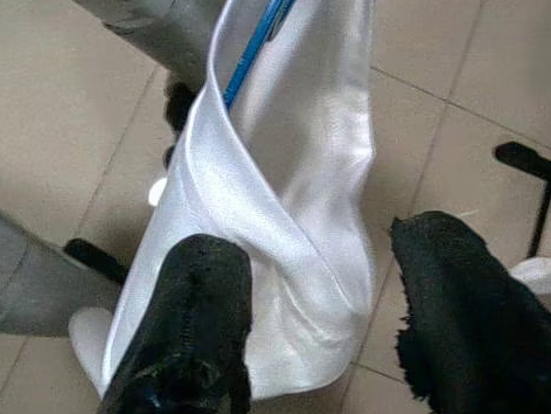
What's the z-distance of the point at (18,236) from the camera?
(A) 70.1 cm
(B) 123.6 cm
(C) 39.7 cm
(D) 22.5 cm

C

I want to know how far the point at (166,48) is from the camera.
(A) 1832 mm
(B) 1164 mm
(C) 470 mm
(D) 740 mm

C

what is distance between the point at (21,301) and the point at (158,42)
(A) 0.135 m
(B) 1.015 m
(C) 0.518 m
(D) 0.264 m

D

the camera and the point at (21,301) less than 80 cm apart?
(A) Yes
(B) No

A

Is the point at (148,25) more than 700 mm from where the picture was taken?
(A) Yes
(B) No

B

